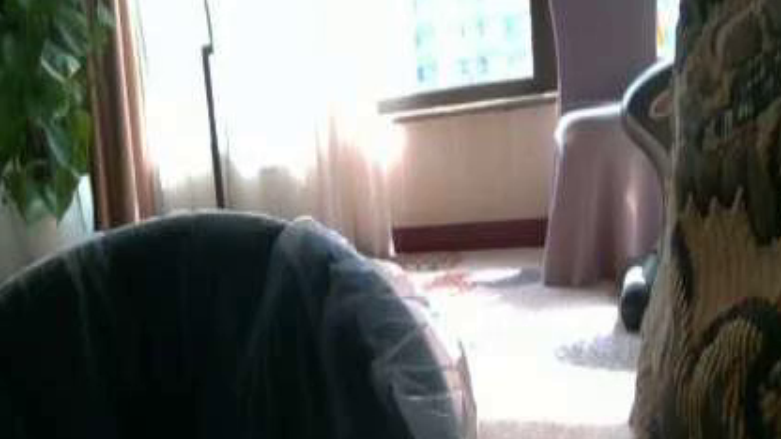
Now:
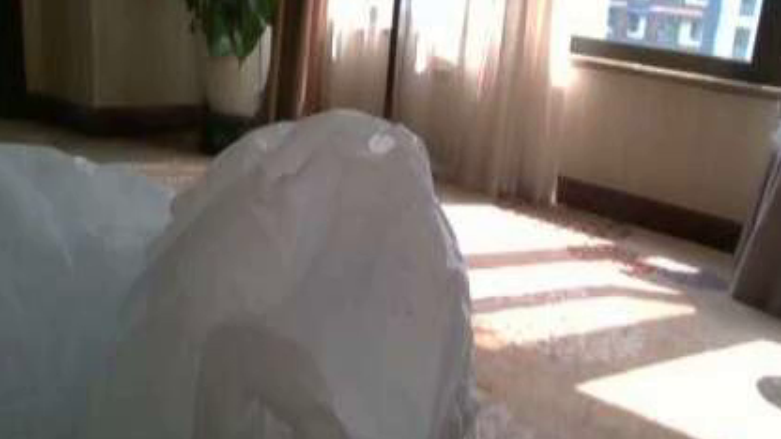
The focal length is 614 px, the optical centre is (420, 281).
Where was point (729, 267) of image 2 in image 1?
[541, 259]
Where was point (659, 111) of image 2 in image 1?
[465, 142]
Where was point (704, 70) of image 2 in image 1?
[496, 95]
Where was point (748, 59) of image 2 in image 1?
[530, 74]
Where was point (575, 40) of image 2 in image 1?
[381, 103]
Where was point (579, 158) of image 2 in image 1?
[406, 206]
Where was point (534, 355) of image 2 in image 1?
hidden
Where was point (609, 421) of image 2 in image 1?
hidden
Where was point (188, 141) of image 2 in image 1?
hidden
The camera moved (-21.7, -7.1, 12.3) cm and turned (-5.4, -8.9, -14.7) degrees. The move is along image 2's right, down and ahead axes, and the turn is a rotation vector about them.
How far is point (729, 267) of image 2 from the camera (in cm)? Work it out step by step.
Same point in image 1: (541, 259)
Lens distortion: small
Corrected for the turn = (541, 259) rotated by (5.4, 8.9, 14.7) degrees = (653, 245)
Disparity in x = 653 - 729 = -76 px
Pixels from centre = 653 - 420 = 233 px
Depth = (focal length × move right - pixels from centre × move ahead) / disparity = (614 × (-21.7) - 233 × 12.3) / (-76) = (-13323.8 - 2865.9) / (-76) = -16189.7 / (-76) = 213.0 cm
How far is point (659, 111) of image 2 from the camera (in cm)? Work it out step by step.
Same point in image 1: (465, 142)
Lens distortion: small, but non-square pixels can throw off triangulation
Depth by eye ≈ 243.8 cm
